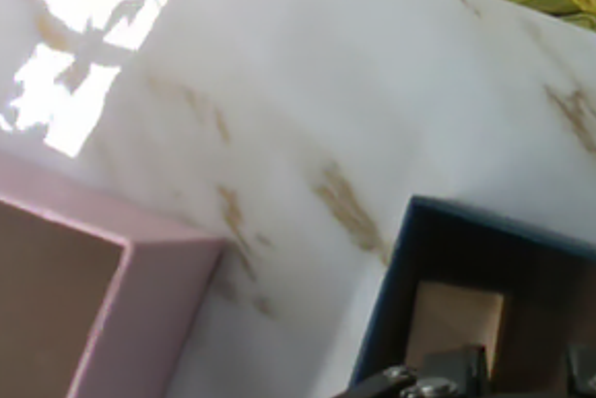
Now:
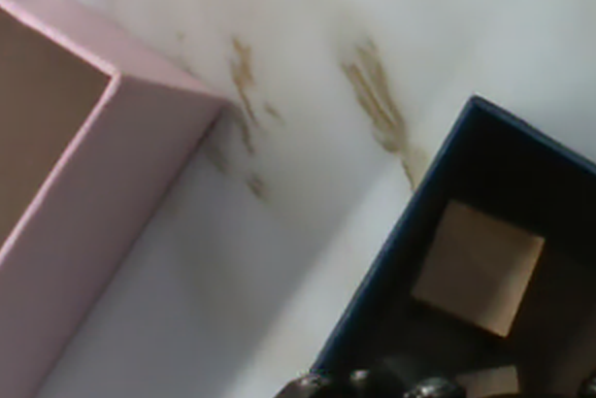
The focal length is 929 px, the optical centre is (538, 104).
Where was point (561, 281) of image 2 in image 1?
[532, 327]
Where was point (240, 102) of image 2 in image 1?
[235, 238]
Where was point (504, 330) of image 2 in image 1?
[487, 372]
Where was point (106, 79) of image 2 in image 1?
[120, 249]
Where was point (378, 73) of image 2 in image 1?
[345, 188]
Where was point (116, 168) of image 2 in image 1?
[145, 317]
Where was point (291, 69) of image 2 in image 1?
[273, 201]
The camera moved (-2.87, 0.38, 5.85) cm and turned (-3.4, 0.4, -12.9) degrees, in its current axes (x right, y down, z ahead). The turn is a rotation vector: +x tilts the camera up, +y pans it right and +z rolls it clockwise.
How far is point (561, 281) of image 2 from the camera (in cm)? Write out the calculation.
Match in image 1: (532, 327)
Lens distortion: small
Without the rotation = (532, 327) rotated by (3.4, -0.4, 12.9) degrees = (483, 262)
Disparity in x = 483 - 561 = -78 px
Pixels from centre = 483 - 538 = -55 px
Depth = (focal length × move right - pixels from centre × move ahead) / disparity = (929 × (-2.87) - (-55) × 5.85) / (-78) = (-2666.23 - (-321.75)) / (-78) = -2344.48 / (-78) = 30.1 cm
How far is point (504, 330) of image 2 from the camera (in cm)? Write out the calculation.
Match in image 1: (487, 372)
Lens distortion: small
Without the rotation = (487, 372) rotated by (3.4, -0.4, 12.9) degrees = (430, 295)
Disparity in x = 430 - 504 = -74 px
Pixels from centre = 430 - 538 = -108 px
Depth = (focal length × move right - pixels from centre × move ahead) / disparity = (929 × (-2.87) - (-108) × 5.85) / (-74) = (-2666.23 - (-631.8)) / (-74) = -2034.43 / (-74) = 27.5 cm
